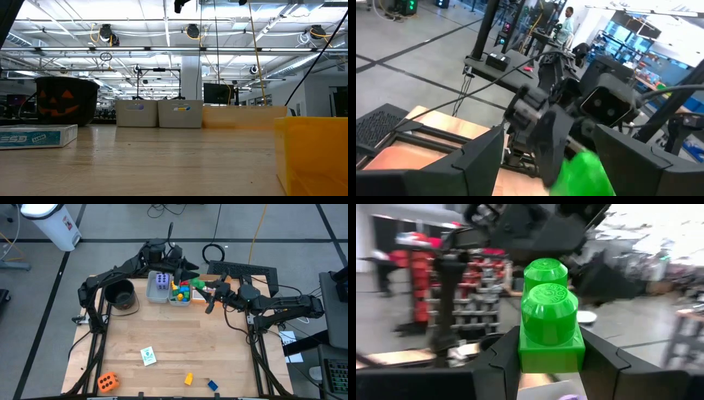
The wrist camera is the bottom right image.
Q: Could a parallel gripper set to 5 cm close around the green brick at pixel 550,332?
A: yep
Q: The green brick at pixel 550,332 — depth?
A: That's 7.7 cm.
